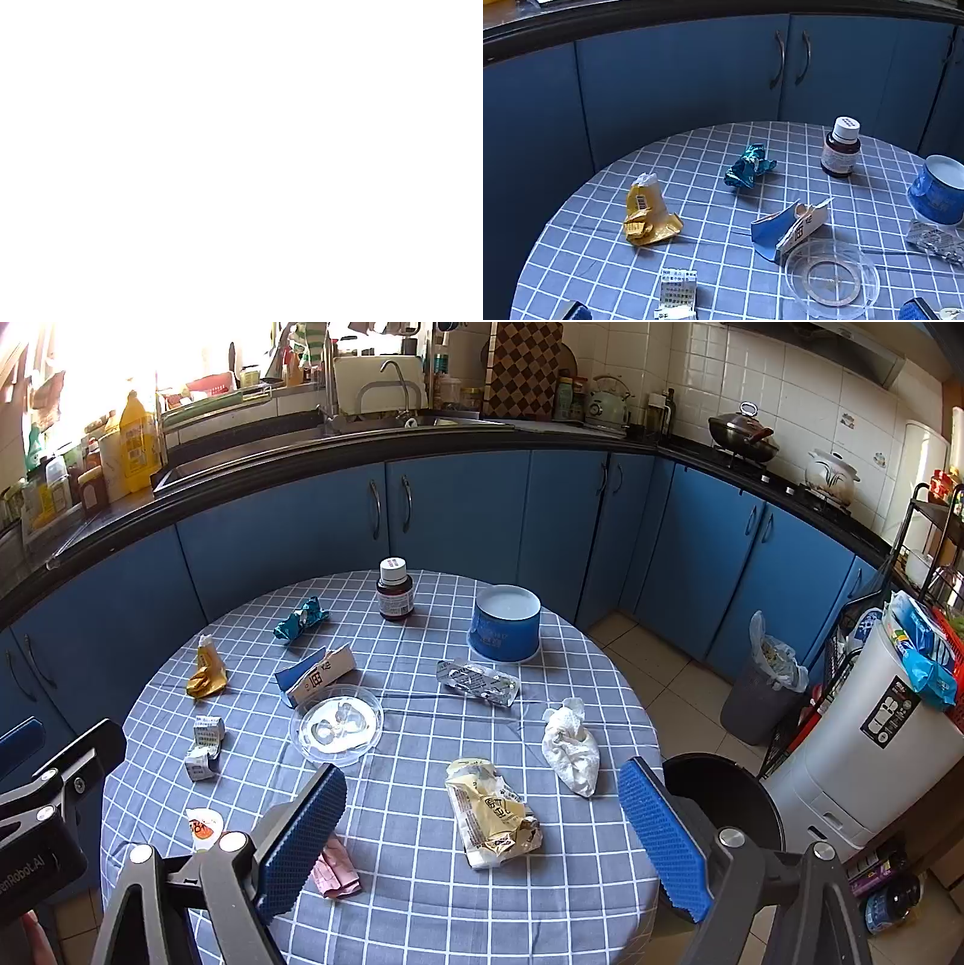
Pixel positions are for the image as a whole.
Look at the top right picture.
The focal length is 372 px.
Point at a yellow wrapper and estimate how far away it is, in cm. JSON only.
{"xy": [647, 218], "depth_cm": 36.0}
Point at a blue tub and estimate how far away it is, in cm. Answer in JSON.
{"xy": [940, 189], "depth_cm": 38.7}
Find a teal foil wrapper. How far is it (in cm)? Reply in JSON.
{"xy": [747, 166], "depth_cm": 40.8}
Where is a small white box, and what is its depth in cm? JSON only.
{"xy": [677, 306], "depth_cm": 28.9}
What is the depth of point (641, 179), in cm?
35.8
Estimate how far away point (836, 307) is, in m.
0.312
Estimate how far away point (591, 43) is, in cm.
43.1
